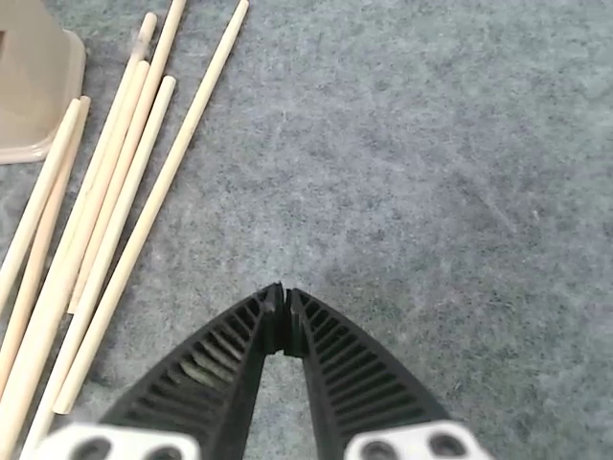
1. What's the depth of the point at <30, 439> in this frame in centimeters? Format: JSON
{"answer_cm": 14.9}
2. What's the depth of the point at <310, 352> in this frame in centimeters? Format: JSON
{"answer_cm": 10.1}
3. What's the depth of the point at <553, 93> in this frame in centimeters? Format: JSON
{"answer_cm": 18.7}
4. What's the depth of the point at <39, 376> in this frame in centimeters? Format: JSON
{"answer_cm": 15.7}
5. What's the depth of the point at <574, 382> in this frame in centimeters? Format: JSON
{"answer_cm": 14.9}
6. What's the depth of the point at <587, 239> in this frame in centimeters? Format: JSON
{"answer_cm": 16.5}
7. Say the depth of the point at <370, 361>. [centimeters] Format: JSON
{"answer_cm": 9.6}
